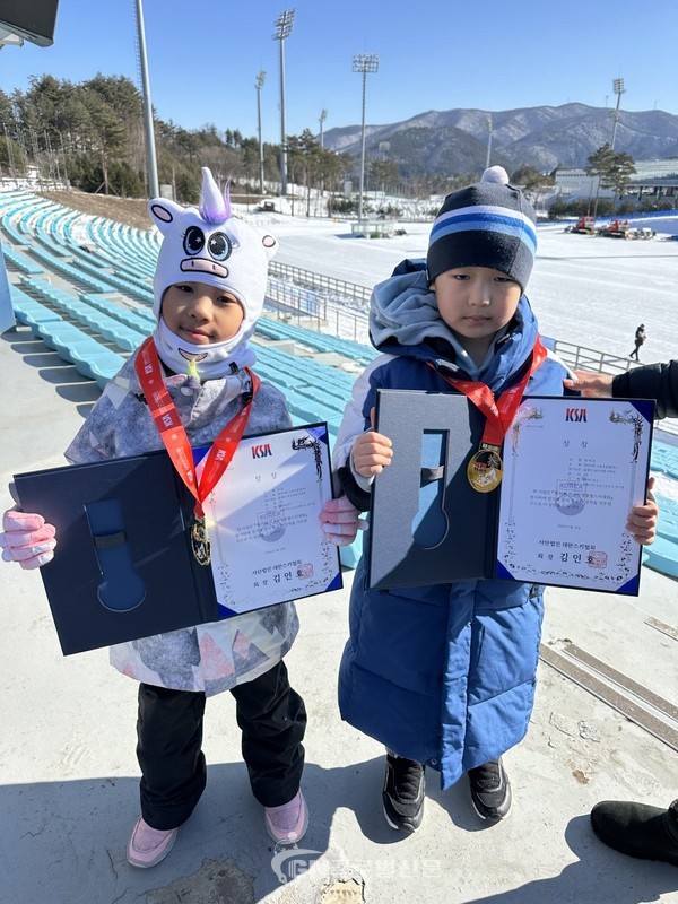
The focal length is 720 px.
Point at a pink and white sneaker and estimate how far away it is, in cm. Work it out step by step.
Pixel: (287, 820)
Edge pixels: (271, 837), (304, 799)
Size in pixels = √((304 - 271)² + (837 - 799)²) = 50 px
True size ≈ 8.9 cm
Depth = focal length · true size / size in pixels = 720 · 8.9 / 50 = 128.2 cm
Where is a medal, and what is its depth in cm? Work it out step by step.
Pixel: (182, 442)
Edge pixels: (150, 338), (209, 562)
Size in pixels = √((209 - 150)² + (562 - 338)²) = 232 px
True size ≈ 34.6 cm
Depth = focal length · true size / size in pixels = 720 · 34.6 / 232 = 107.4 cm
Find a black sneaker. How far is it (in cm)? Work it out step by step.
Pixel: (403, 792)
Edge pixels: (400, 756), (406, 831)
Size in pixels = √((406 - 400)² + (831 - 756)²) = 75 px
True size ≈ 13.6 cm
Depth = focal length · true size / size in pixels = 720 · 13.6 / 75 = 130.6 cm
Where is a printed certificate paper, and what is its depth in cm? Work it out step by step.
Pixel: (574, 493)
Edge pixels: (558, 583), (588, 400)
Size in pixels = √((588 - 558)² + (583 - 400)²) = 185 px
True size ≈ 28.8 cm
Depth = focal length · true size / size in pixels = 720 · 28.8 / 185 = 112.1 cm
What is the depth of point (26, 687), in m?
1.56
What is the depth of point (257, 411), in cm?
118.8
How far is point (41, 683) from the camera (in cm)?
157.8
